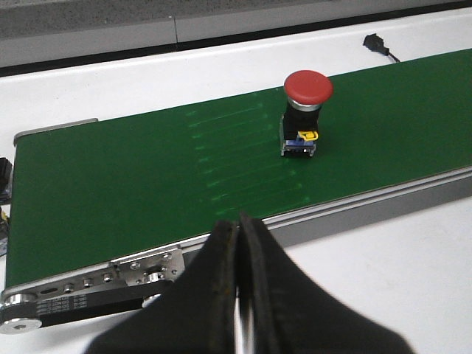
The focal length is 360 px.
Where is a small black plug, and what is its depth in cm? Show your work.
Location: (372, 40)
Opposite edges: (365, 36), (389, 53)
Span in the image = √((389 − 365)² + (53 − 36)²) = 29 px
Physical span ≈ 4.3 cm
Depth = focal length × physical span / span in the image = 360 × 4.3 / 29 = 53.4 cm
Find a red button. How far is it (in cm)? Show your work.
Location: (307, 86)
Opposite edges: (284, 87), (332, 87)
Span in the image = 332 − 284 = 48 px
Physical span ≈ 3.7 cm
Depth = focal length × physical span / span in the image = 360 × 3.7 / 48 = 27.8 cm
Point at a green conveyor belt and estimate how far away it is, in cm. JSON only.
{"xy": [108, 189], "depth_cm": 31.3}
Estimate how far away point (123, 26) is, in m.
0.49
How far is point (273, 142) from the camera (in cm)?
34.7
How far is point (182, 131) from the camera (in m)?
0.35
